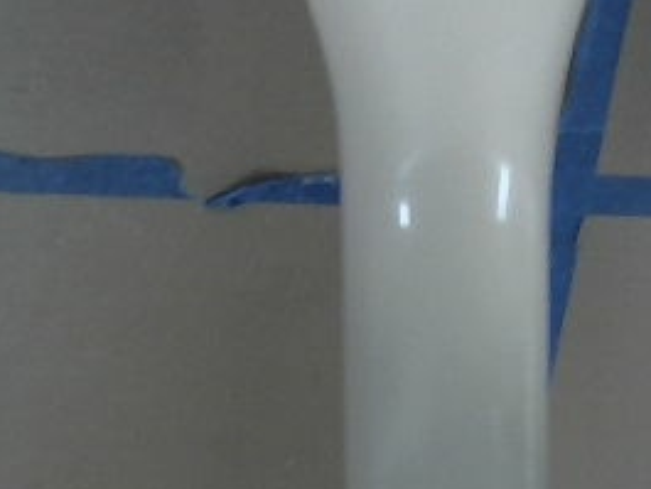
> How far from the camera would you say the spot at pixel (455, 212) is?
0.12 metres
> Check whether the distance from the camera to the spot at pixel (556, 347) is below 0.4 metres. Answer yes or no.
yes
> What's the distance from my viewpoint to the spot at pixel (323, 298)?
0.26 metres
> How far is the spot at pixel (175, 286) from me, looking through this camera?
0.25 metres
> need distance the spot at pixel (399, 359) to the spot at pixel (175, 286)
0.13 metres
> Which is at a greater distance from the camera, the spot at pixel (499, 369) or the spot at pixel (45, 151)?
the spot at pixel (45, 151)
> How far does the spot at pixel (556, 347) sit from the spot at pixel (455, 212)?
0.15 metres
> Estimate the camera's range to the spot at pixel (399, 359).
0.13 metres
